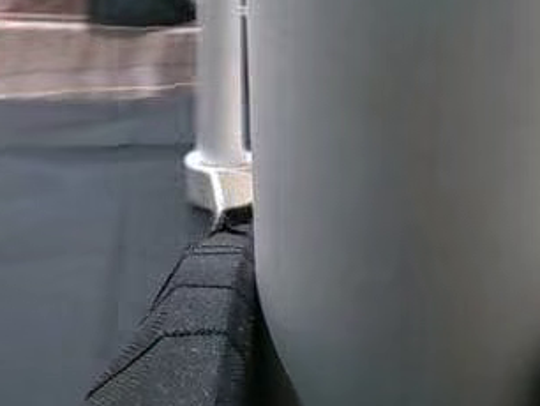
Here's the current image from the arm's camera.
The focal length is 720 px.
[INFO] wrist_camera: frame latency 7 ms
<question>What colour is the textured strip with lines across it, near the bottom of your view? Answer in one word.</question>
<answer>Black</answer>
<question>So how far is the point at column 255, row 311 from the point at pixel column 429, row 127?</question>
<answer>2.9 centimeters</answer>
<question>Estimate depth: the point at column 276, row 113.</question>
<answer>6.6 centimeters</answer>
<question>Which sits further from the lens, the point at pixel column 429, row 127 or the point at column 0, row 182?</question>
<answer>The point at column 0, row 182</answer>
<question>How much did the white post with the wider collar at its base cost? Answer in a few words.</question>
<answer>I can't tell its price.</answer>
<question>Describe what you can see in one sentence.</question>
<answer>A large, smooth pale-grey rounded object fills the right side, beside a textured black strip and a white post with a wider collar at its base, with a blue-grey area behind them.</answer>
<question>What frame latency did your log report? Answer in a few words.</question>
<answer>7 ms</answer>
